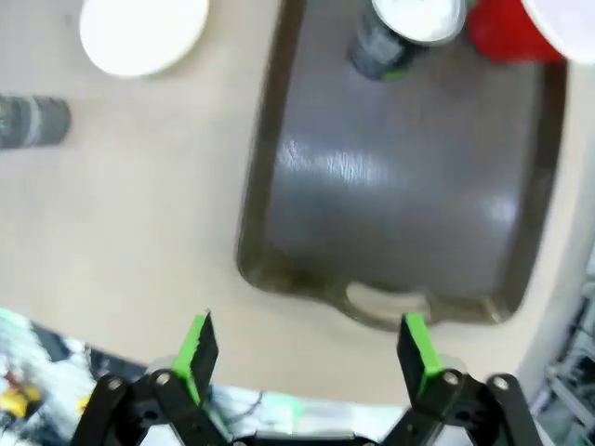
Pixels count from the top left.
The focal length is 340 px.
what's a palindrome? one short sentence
It's a word or phrase that reads the same forwards and backwards, like "level".
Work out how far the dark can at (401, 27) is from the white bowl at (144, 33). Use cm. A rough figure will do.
19
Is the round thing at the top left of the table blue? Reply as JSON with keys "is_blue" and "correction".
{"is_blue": false, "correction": "The round thing at the top left is white, not blue."}
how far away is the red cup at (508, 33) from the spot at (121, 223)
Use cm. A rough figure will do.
38
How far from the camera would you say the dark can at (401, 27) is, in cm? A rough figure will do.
15
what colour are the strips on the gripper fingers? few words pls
bright green
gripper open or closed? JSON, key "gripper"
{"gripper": "open"}
